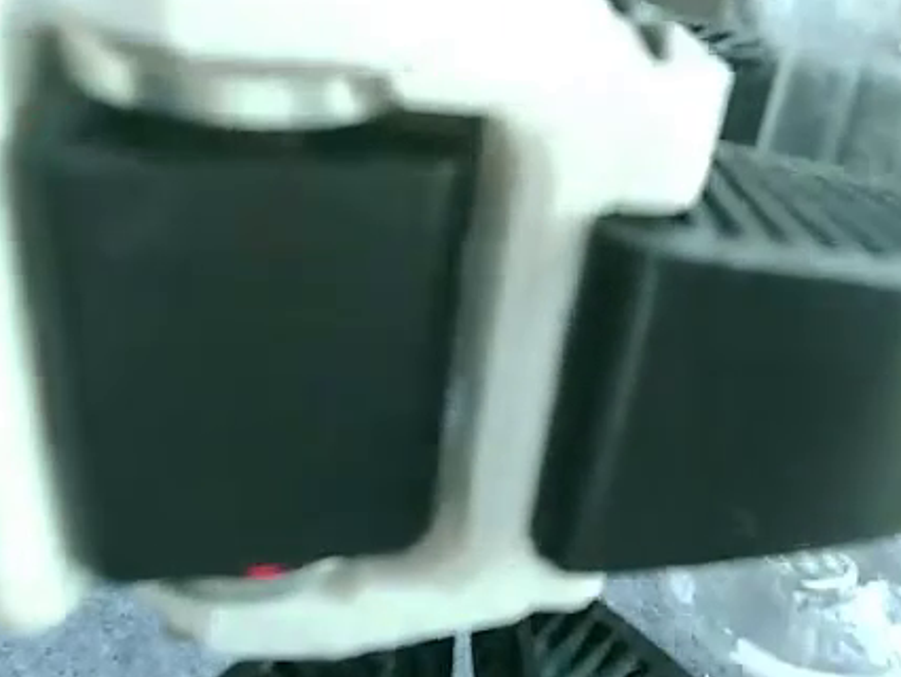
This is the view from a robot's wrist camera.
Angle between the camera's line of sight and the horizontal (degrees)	44
